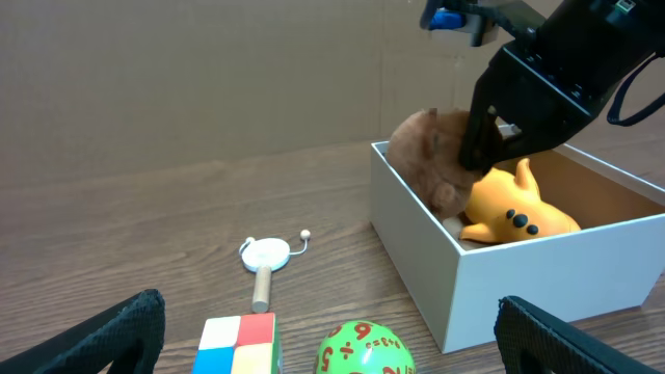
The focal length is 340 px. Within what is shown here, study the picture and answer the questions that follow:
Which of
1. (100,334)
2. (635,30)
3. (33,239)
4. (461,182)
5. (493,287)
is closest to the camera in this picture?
(100,334)

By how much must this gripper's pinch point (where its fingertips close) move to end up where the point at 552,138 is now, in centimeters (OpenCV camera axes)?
(13.5, -6.4, 11.0)

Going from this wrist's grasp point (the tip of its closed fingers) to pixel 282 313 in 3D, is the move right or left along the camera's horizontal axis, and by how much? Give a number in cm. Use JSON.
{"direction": "left", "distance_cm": 4.6}

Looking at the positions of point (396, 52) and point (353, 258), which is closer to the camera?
point (353, 258)

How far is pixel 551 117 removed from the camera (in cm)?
19.8

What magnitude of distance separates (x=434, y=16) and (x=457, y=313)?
0.212m

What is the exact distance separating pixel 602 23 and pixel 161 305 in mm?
242

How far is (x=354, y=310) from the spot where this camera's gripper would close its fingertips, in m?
0.222

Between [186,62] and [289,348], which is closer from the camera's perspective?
[289,348]

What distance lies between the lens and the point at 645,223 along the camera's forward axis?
0.752 feet

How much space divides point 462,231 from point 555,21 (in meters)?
0.224

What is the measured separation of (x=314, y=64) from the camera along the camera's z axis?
0.548 m

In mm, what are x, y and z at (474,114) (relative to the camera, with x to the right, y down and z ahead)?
(102, -54, 245)

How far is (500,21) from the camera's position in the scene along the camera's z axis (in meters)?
0.223

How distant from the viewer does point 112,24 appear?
46.2 cm

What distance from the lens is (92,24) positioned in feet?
1.499

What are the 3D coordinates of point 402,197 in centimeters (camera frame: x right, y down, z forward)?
(5.9, 0.8, 29.4)

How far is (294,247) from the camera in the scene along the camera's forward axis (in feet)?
1.251

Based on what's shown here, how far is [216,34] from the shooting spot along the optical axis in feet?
1.625

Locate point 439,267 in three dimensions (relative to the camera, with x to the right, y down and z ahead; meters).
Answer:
(0.075, 0.056, 0.239)

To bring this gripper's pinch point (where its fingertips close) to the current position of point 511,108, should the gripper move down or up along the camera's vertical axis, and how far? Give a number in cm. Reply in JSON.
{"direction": "up", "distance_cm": 8.5}

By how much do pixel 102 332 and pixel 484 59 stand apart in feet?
2.237

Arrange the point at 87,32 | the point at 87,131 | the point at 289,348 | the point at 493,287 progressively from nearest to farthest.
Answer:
the point at 493,287, the point at 289,348, the point at 87,32, the point at 87,131

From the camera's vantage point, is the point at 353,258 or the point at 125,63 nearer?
the point at 353,258

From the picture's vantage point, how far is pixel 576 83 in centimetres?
19.5

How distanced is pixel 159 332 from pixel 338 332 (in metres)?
0.142

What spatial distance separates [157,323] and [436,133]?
0.854 ft
